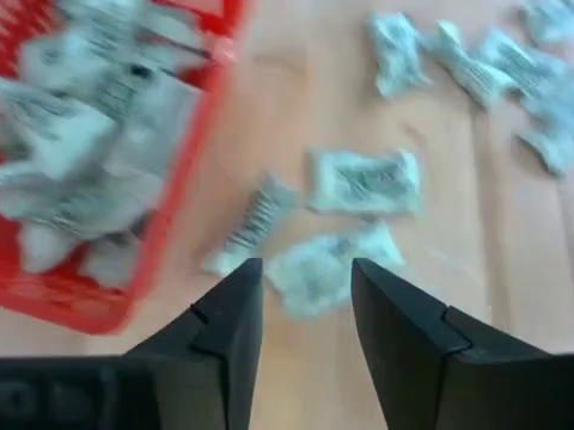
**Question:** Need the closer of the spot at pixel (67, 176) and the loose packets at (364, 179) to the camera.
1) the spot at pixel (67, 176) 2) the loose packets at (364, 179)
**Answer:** 1)

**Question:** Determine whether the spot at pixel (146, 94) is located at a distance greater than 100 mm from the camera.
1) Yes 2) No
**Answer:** 1)

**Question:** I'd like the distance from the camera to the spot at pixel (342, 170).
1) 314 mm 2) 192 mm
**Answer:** 2)

